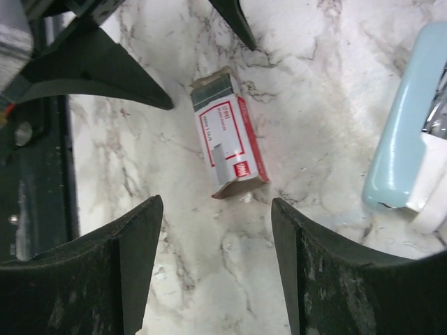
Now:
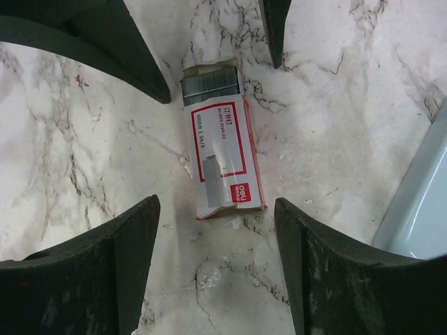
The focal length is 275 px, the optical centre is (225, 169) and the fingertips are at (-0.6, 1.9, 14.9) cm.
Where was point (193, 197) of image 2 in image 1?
[210, 182]
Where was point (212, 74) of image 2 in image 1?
[212, 83]
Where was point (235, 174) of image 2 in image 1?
[236, 155]
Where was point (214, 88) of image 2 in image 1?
[215, 94]
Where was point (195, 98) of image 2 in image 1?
[201, 104]
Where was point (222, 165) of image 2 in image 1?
[225, 150]
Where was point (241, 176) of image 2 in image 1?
[241, 156]
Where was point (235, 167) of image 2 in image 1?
[235, 150]
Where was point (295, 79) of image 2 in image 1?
[280, 72]
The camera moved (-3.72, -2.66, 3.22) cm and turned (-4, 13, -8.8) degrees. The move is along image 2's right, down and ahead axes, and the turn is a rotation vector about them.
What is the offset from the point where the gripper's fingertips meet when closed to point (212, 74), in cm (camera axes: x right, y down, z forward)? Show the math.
Same point in image 1: (212, 83)
Lens distortion: small
With the camera's turn undone = (212, 83) rotated by (4, -13, 8.8) degrees = (163, 52)
Parallax in x = 163 - 212 = -49 px
Pixels from centre = 163 - 225 = -62 px
Depth = (focal length * move right - pixels from centre * move ahead) / parallax = (275 * (-3.72) - (-62) * 3.22) / (-49) = (-1023 - (-199.64)) / (-49) = -823.36 / (-49) = 16.8 cm
Right of the camera = (x - centre x) * depth / focal length = (212 - 225) * 16.8 / 275 = -0.8 cm
Down from the camera = (y - centre y) * depth / focal length = (74 - 169) * 16.8 / 275 = -5.8 cm
From the fingertips = (right, down, depth) - fingertips = (-0.8, -5.8, 16.8) - (-0.6, 1.9, 14.9) = (-0.2, -7.7, 1.9) cm
Between the fingers? no
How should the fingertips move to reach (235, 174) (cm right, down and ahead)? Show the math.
Same point in image 1: (236, 155)
Lens distortion: small
With the camera's turn undone = (236, 155) rotated by (4, -13, 8.8) degrees = (177, 132)
Parallax in x = 177 - 235 = -58 px
Pixels from centre = 177 - 225 = -48 px
Depth = (focal length * move right - pixels from centre * move ahead) / parallax = (275 * (-3.72) - (-48) * 3.22) / (-58) = (-1023 - (-154.56)) / (-58) = -868.44 / (-58) = 15.0 cm
Right of the camera = (x - centre x) * depth / focal length = (235 - 225) * 15.0 / 275 = 0.5 cm
Down from the camera = (y - centre y) * depth / focal length = (174 - 169) * 15.0 / 275 = 0.3 cm
From the fingertips = (right, down, depth) - fingertips = (0.5, 0.3, 15.0) - (-0.6, 1.9, 14.9) = (1.1, -1.6, 0.1) cm
Between the fingers? maybe
